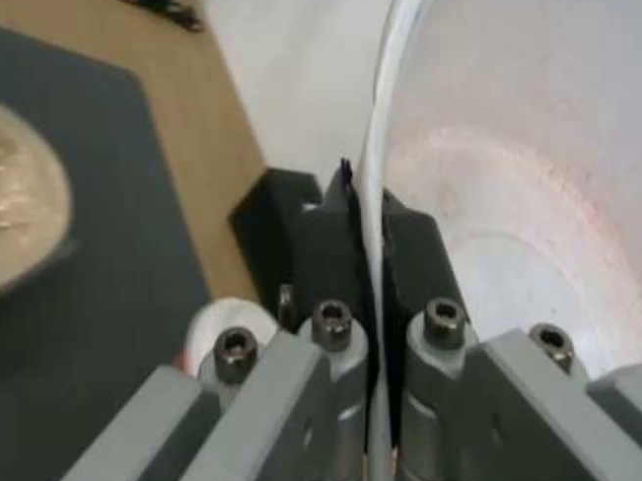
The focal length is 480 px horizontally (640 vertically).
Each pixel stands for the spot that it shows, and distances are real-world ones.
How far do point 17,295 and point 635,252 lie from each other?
46.4cm

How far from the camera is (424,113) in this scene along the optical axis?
191mm

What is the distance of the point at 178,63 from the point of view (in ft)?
2.54

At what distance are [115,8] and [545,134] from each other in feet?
2.29

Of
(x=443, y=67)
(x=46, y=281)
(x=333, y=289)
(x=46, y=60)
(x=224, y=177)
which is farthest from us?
(x=224, y=177)

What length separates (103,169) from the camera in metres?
0.56

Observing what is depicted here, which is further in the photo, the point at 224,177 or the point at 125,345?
the point at 224,177

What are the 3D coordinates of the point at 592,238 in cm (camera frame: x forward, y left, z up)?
(21.3, -12.0, 0.1)

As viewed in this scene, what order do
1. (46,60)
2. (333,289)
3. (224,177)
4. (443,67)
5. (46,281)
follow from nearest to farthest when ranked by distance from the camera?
(333,289), (443,67), (46,281), (46,60), (224,177)

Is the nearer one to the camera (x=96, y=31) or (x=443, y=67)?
(x=443, y=67)

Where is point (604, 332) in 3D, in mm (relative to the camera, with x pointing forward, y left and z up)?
(207, -121, -29)

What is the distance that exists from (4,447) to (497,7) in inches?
16.22

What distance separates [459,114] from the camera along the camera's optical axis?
0.648 ft

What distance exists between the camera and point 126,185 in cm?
57.6

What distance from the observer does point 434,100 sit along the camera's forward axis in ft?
0.62

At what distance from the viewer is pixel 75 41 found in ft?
2.03

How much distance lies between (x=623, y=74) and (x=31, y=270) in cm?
40.8

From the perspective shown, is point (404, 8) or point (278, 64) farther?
point (278, 64)

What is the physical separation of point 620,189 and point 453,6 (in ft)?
0.34

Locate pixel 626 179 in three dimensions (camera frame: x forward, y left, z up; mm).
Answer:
(207, -133, 20)

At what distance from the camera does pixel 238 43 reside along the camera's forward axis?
892 mm

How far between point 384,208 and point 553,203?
0.409 feet

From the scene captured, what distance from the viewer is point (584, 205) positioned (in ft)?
0.70
